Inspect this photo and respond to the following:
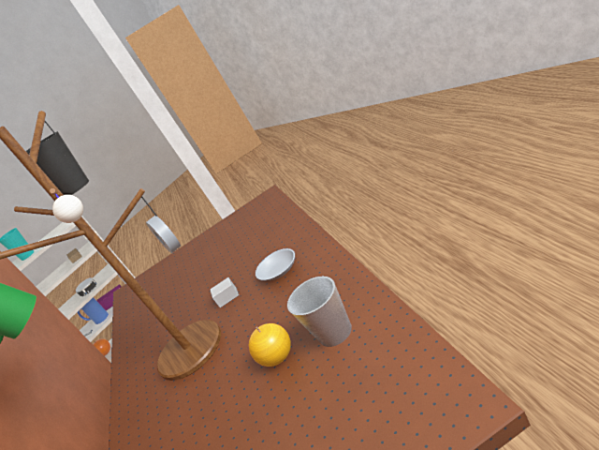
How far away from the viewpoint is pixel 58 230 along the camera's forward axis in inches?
82.02

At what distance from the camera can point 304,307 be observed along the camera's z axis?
79.3 centimetres

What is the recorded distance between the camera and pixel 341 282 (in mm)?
893

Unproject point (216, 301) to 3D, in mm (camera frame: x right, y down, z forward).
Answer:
(-170, 157, 1018)

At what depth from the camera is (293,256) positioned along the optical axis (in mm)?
1016

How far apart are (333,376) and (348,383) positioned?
3.2 centimetres

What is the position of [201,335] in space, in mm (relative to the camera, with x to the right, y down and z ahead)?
(-187, 211, 953)

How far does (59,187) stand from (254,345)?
1.444 feet

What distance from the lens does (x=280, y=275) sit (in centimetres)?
98.1

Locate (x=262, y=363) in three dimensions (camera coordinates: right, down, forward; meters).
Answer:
(-0.058, 0.216, 0.777)

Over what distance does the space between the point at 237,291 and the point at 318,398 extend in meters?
0.391

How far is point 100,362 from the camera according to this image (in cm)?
138.6

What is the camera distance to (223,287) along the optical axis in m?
1.022

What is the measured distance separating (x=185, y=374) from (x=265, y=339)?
0.211 metres

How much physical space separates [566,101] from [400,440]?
222.0 cm

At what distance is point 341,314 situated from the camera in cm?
75.3

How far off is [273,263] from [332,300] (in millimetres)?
337

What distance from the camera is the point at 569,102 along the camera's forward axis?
2302 millimetres
